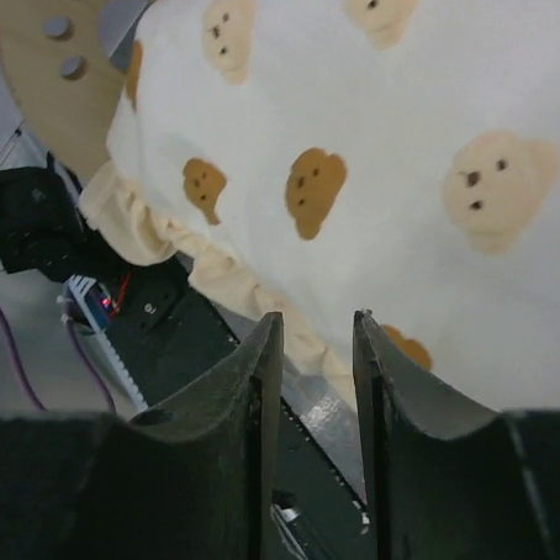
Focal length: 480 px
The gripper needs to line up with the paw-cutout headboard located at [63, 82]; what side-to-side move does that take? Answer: 0.16 m to the left, approximately.
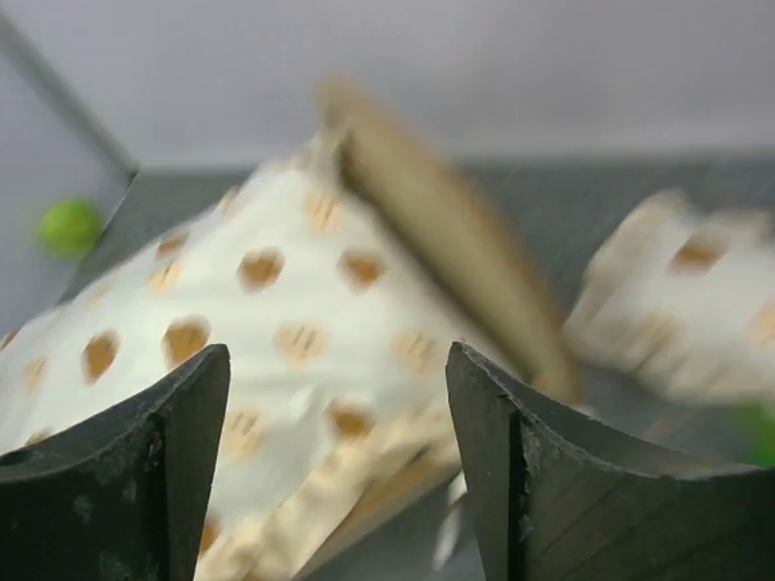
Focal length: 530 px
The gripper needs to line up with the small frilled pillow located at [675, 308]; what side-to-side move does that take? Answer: 0.29 m to the right, approximately.
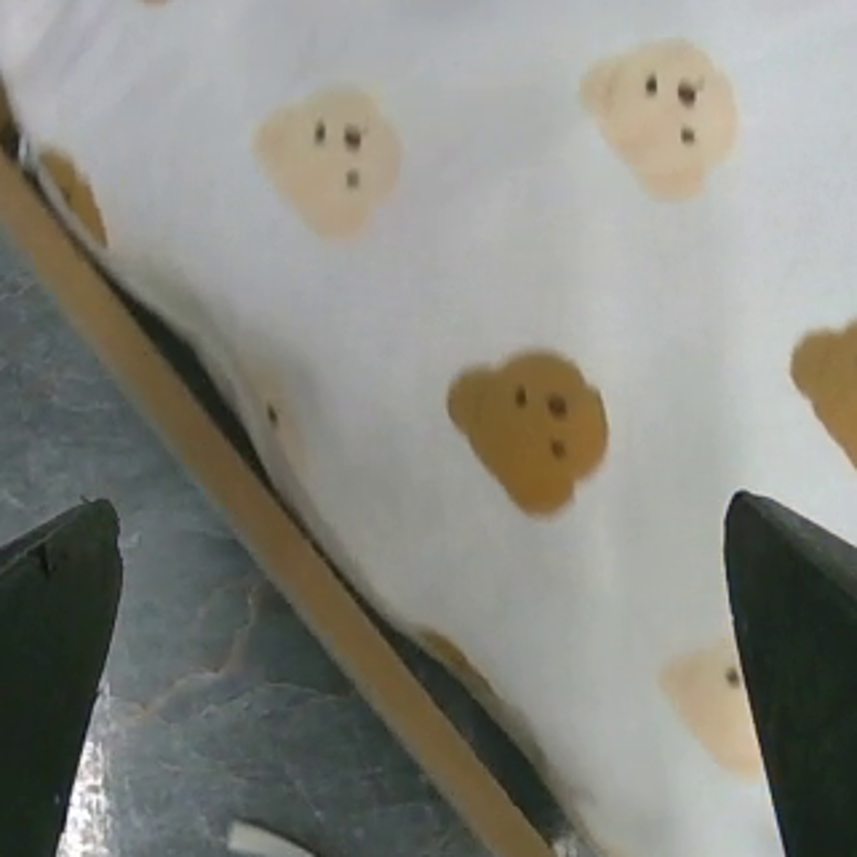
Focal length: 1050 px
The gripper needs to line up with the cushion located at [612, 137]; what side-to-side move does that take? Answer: 0.05 m to the right, approximately.
